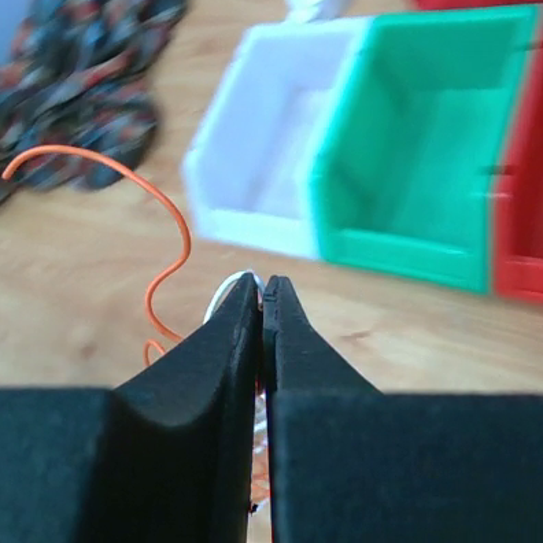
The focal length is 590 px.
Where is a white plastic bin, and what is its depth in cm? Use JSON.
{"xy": [254, 150], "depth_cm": 51.1}
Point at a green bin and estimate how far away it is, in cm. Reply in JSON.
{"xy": [414, 139], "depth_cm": 46.0}
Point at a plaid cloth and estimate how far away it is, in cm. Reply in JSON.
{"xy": [63, 95], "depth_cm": 63.2}
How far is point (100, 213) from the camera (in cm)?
61.8
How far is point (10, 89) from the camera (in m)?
0.678
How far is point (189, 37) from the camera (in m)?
0.686
